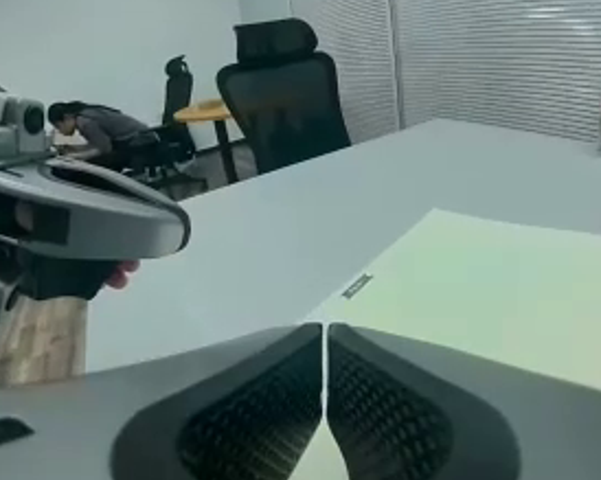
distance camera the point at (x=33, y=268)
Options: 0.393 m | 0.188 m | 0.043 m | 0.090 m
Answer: 0.188 m
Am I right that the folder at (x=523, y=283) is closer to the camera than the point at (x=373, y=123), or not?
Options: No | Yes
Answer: Yes
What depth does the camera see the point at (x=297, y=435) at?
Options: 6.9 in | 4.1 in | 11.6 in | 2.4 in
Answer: 4.1 in
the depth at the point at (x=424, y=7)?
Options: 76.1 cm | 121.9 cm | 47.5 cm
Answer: 121.9 cm
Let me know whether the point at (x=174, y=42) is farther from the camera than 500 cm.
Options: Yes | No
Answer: No
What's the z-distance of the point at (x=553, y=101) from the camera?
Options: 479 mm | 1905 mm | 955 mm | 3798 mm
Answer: 955 mm
